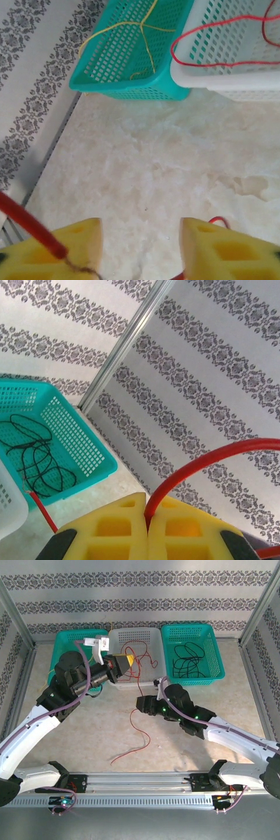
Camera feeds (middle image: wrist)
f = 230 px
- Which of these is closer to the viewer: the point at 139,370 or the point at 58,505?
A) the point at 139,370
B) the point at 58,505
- B
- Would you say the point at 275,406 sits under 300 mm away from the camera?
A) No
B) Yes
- A
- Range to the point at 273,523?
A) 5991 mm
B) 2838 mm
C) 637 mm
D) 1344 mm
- C
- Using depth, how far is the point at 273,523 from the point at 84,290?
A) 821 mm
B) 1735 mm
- A
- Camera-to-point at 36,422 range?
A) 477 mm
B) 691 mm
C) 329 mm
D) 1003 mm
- B
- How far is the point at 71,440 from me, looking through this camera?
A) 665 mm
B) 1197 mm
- A
